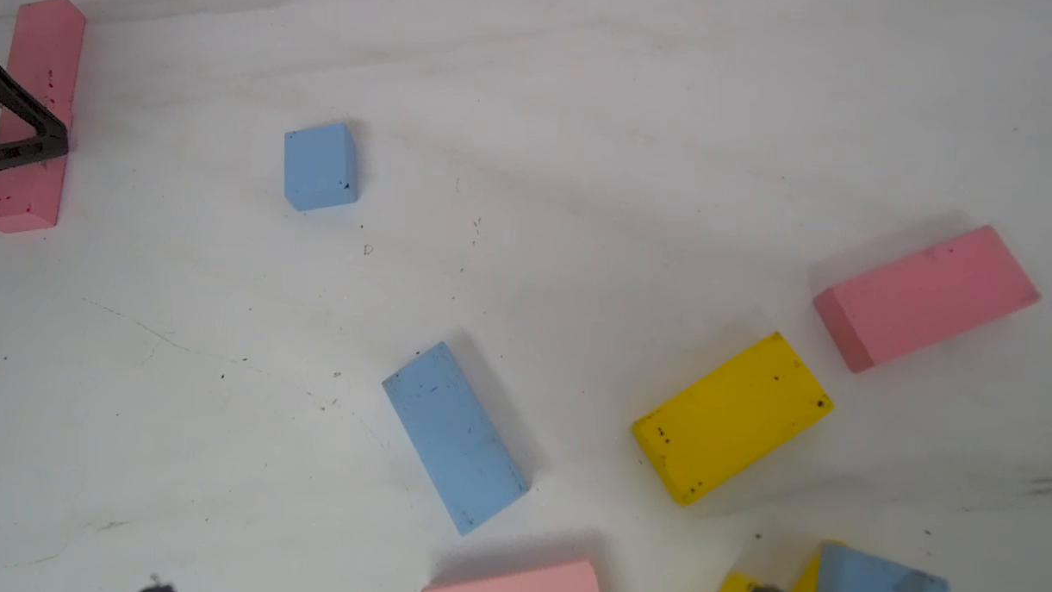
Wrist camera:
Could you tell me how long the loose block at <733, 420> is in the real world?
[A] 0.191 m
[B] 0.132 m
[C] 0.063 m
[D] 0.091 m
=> C
